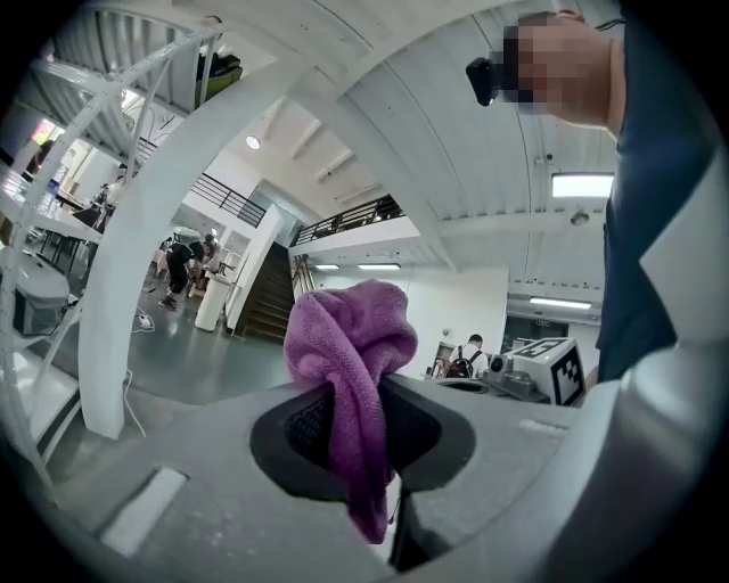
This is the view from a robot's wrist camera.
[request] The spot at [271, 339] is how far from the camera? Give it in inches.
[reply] 113.0 in.
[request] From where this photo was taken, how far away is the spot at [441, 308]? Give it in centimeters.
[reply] 310.2 cm.
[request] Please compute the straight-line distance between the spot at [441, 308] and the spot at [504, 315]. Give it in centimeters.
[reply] 111.9 cm.
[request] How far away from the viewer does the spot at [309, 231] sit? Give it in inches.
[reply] 242.0 in.
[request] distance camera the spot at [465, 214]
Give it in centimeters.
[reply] 198.1 cm.
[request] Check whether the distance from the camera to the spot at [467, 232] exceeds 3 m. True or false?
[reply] False.
